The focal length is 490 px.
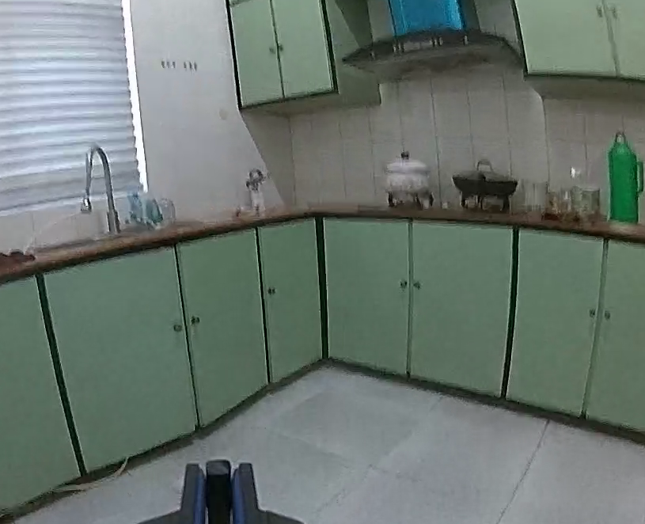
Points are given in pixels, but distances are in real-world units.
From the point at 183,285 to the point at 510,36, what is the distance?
195.4 centimetres

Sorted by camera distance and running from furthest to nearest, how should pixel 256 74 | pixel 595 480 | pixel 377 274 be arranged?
1. pixel 256 74
2. pixel 377 274
3. pixel 595 480

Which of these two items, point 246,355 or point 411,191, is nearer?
point 246,355

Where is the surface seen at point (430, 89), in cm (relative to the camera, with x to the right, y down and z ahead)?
(59.4, -92.2, 242.5)

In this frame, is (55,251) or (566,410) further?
(566,410)

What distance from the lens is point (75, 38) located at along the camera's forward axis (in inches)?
71.75

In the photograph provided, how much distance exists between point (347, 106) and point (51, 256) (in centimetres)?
188.1

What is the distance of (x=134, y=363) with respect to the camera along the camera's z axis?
1.493 metres

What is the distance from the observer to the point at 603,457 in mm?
1483

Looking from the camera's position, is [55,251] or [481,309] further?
[481,309]

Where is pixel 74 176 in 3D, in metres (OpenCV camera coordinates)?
(-1.026, -0.407, 1.869)

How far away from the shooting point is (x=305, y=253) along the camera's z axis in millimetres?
2264

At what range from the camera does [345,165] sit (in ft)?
9.224

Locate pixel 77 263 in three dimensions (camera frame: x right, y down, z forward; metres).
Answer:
(-0.727, -0.014, 1.329)

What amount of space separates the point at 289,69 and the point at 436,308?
1.381m

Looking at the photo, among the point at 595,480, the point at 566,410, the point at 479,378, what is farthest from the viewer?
the point at 479,378

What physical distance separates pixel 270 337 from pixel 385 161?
1213mm

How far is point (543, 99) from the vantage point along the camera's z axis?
82.28 inches

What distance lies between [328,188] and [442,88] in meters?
0.930

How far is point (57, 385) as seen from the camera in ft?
4.201

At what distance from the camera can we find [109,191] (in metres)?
1.843

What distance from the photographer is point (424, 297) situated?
208.1 cm

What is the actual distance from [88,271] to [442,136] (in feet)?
6.080
